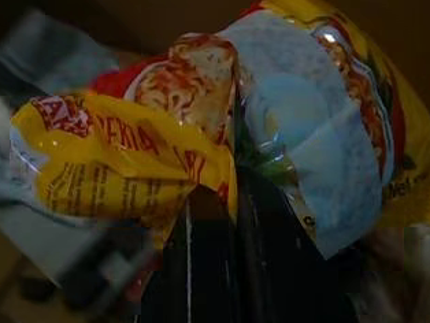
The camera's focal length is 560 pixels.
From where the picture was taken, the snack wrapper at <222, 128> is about 11.8 centimeters away.
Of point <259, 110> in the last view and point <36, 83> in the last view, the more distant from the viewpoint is point <36, 83> in the last view.
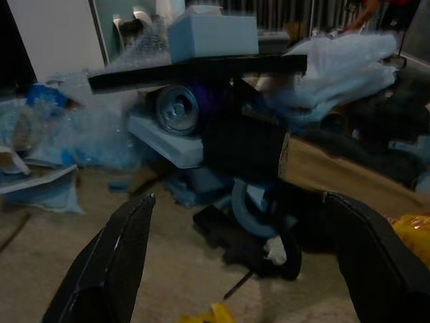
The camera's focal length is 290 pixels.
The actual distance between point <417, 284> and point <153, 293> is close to 20.0 centimeters.
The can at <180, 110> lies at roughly 38.3 centimeters from the camera.
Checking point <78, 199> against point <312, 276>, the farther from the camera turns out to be point <78, 199>.
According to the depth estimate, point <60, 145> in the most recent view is 44.4 centimeters from the camera.
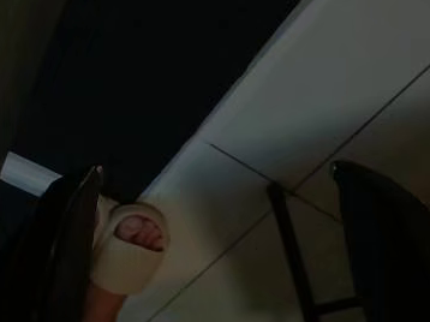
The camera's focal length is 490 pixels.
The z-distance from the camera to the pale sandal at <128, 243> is 68.3 centimeters.
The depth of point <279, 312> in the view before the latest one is 20.5 centimeters.
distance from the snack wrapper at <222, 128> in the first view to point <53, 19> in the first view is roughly 54.5 centimeters
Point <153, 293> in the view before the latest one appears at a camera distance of 22.5 centimeters.
